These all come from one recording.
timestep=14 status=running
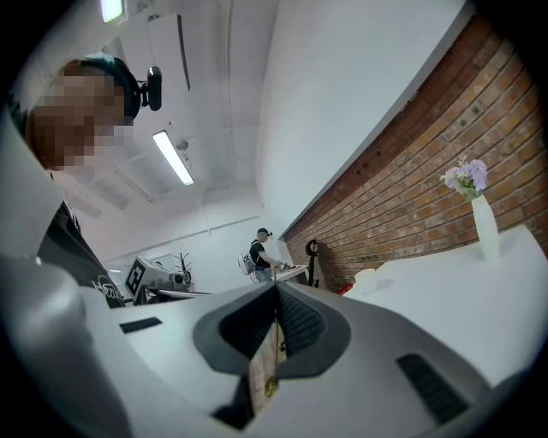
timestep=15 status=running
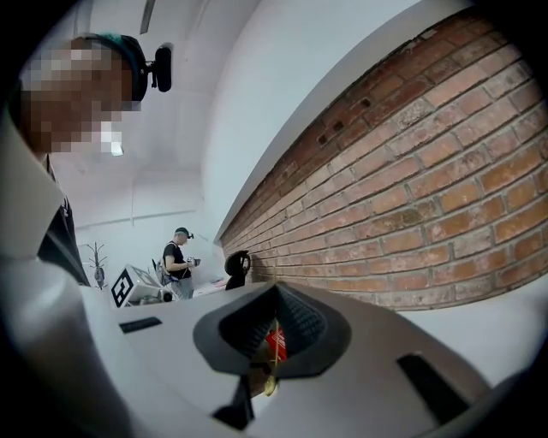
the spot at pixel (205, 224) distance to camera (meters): 2.34
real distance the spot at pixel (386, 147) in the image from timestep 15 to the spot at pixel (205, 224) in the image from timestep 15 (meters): 2.68
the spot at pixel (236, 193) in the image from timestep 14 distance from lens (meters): 3.30
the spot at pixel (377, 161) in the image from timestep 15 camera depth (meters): 0.29
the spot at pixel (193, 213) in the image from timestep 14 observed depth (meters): 2.94
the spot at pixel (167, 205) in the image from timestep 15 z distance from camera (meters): 2.09
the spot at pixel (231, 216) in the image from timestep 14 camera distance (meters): 3.08
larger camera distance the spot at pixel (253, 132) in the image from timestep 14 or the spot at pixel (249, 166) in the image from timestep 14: spot at pixel (249, 166) in the image from timestep 14
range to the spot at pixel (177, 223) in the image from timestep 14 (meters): 2.80
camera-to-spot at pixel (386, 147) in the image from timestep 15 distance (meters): 0.26
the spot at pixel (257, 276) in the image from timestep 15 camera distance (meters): 1.06
